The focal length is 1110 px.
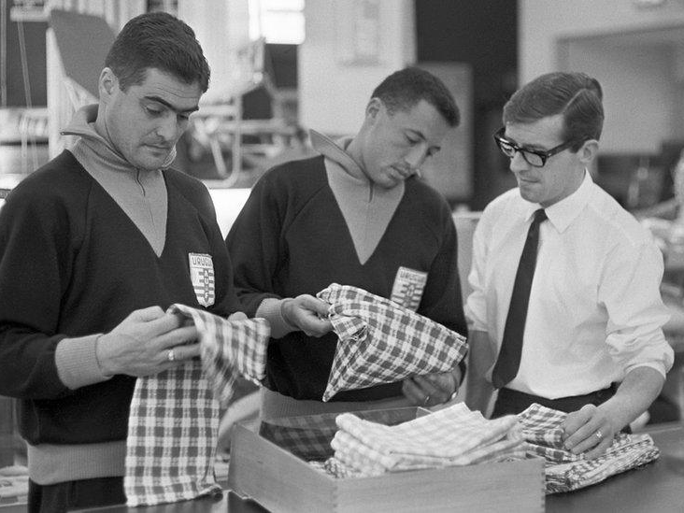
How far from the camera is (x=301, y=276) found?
273 cm

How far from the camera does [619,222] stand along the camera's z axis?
2639mm

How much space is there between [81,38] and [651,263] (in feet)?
7.67

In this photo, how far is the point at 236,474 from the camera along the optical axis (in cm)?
217

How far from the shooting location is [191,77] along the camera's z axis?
218 cm

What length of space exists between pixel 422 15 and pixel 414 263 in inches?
394

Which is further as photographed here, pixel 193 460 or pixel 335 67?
pixel 335 67

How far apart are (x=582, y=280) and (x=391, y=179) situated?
0.54m

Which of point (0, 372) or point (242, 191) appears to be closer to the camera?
point (0, 372)

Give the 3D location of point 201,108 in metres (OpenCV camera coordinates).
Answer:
(-0.89, -0.93, 7.05)

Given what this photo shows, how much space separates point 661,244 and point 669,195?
2307 mm

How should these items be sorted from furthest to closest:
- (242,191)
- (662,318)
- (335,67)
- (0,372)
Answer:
(335,67)
(242,191)
(662,318)
(0,372)

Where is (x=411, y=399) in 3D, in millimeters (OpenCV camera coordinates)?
(170, 349, 2699)

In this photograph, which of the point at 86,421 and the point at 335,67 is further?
the point at 335,67

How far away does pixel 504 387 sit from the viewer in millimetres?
2697

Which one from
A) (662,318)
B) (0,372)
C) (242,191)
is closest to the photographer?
(0,372)

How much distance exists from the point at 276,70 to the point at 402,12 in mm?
2125

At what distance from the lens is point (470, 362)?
2.89 metres

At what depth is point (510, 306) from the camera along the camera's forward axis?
2677mm

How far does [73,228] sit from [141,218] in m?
0.14

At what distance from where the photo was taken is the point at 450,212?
3.02 meters

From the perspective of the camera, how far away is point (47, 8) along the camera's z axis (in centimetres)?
459

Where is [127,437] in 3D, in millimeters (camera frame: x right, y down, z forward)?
(-404, 342, 2103)
